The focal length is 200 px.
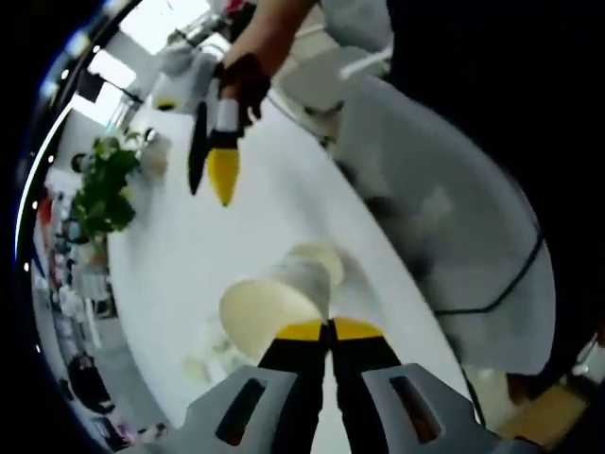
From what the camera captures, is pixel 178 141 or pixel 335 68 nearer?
pixel 178 141

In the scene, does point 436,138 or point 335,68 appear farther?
point 335,68

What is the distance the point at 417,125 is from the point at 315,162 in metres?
0.199

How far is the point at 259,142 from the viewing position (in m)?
0.380

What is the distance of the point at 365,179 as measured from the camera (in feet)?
1.011

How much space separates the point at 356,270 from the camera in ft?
0.973

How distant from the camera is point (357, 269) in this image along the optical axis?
0.296m

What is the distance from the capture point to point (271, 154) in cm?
36.6

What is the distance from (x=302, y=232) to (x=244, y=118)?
0.641 feet

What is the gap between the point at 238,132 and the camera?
0.158m

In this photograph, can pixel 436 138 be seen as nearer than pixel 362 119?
Yes

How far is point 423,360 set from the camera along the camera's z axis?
0.811 ft

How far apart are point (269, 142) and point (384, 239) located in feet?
0.956

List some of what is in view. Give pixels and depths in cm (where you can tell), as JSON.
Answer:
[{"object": "white table", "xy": [265, 218], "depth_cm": 34.9}, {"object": "white paper cup", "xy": [269, 306], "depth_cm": 9.7}, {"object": "plant", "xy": [103, 184]}]

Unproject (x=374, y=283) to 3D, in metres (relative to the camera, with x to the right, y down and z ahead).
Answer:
(0.075, 0.075, 0.287)

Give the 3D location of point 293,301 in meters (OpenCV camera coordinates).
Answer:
(-0.015, 0.034, 0.095)

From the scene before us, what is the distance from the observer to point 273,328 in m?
0.098

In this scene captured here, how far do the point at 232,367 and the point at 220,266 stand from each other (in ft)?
0.652
